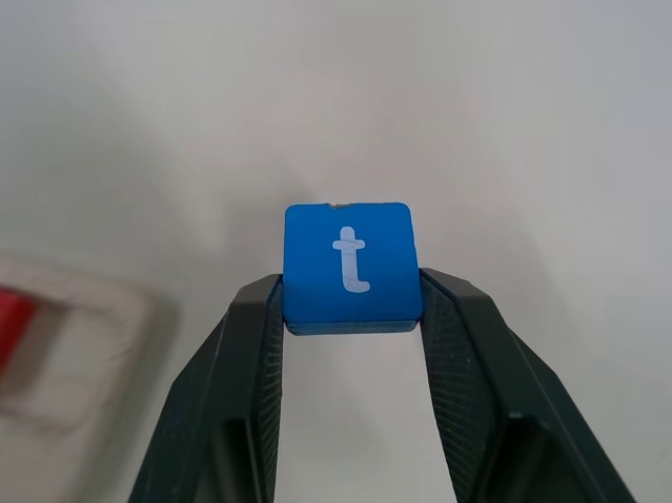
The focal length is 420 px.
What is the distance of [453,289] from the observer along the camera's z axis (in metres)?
0.082

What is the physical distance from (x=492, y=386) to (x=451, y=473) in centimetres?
2.4

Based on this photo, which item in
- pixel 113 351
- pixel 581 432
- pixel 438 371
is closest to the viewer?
pixel 581 432

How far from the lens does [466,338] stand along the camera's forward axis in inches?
2.69

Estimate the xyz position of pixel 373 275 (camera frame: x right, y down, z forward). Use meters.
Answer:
(0.009, 0.006, 0.096)

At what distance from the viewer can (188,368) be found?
0.066m

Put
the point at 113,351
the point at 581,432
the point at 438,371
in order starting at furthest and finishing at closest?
the point at 113,351 > the point at 438,371 > the point at 581,432

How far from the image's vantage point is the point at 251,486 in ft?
0.209

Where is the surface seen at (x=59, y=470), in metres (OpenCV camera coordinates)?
(-0.081, 0.065, 0.119)

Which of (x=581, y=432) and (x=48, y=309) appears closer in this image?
(x=581, y=432)

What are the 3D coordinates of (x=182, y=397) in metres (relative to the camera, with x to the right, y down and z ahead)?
(-0.023, 0.022, 0.062)

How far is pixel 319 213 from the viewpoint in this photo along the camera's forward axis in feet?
0.346

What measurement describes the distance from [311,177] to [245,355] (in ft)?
0.344

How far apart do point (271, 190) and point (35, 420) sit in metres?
0.108

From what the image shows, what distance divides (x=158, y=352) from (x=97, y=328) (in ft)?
0.075

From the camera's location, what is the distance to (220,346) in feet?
0.224

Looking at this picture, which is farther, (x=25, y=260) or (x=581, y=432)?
(x=25, y=260)

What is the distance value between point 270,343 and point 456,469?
3.9 centimetres

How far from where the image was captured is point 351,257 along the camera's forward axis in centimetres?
9.9

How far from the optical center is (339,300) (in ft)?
0.309

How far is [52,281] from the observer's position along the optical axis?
14.2 centimetres

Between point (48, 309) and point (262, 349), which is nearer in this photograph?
point (262, 349)

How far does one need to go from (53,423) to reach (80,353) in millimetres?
22
